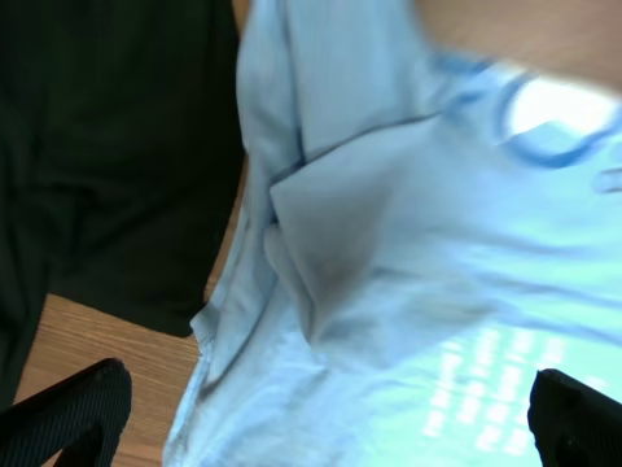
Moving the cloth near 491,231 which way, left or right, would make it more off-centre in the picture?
right
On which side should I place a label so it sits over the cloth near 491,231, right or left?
right
